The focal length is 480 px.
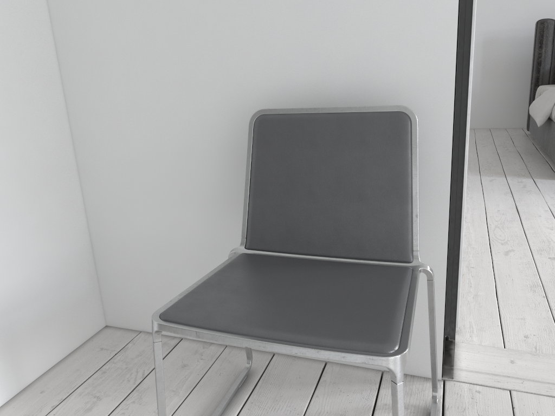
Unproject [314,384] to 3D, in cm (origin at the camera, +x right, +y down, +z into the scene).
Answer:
(11, 52, 141)

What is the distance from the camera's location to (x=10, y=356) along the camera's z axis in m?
1.42

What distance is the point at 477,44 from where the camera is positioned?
552cm

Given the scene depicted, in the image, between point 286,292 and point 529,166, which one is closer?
point 286,292

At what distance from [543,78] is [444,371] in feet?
14.9

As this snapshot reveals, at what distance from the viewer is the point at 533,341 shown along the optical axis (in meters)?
1.55

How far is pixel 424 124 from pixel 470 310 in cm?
87

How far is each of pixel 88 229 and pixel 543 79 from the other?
4.92 meters

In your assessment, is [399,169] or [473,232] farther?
[473,232]

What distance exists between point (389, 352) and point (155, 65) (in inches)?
42.0

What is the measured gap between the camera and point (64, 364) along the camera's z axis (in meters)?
1.58

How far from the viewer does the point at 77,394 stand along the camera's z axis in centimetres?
143

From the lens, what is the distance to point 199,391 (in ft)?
4.62

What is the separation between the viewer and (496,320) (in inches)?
66.0

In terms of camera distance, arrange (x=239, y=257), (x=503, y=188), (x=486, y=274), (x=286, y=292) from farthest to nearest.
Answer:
(x=503, y=188), (x=486, y=274), (x=239, y=257), (x=286, y=292)

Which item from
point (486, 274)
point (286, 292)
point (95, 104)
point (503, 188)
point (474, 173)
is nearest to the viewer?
point (286, 292)

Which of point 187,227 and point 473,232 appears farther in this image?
point 473,232

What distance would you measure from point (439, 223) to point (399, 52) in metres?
0.45

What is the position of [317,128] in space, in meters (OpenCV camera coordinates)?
(0.10, -0.19, 1.17)

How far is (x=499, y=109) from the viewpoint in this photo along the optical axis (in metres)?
5.63

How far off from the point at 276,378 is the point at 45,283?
0.79 metres

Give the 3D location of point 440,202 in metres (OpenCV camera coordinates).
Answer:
(0.42, -0.01, 1.25)

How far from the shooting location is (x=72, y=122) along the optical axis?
62.4 inches
